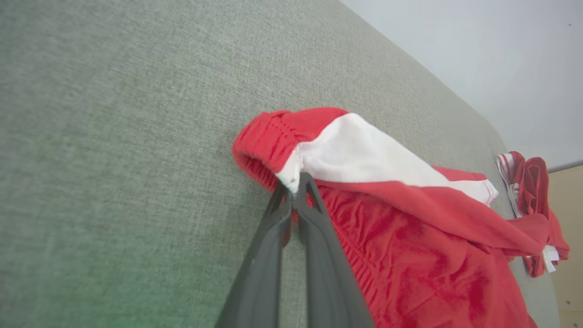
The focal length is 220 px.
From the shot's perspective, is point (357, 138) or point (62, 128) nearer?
point (62, 128)

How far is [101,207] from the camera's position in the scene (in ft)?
0.262

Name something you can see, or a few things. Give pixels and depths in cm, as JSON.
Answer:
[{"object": "garment", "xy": [410, 237], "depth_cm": 14.7}]

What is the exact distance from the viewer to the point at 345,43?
0.711ft

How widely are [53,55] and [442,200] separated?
0.743 ft

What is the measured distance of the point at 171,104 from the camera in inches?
4.06

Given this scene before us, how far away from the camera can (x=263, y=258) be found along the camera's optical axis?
0.065 meters

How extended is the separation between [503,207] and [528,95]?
546mm

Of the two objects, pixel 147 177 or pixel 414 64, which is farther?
pixel 414 64

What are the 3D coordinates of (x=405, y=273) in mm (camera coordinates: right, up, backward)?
(74, -65, -142)

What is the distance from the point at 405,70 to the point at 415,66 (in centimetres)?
6.3

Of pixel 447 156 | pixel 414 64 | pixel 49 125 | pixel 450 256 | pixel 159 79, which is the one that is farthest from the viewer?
pixel 414 64

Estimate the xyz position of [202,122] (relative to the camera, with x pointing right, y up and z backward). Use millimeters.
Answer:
(-45, 26, -108)

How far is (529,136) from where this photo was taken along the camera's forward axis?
757mm

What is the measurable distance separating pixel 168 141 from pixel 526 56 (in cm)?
77.3

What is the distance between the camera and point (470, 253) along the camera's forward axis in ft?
0.520

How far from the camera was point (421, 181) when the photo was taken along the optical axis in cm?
14.6

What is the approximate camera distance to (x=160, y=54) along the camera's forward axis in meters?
0.107
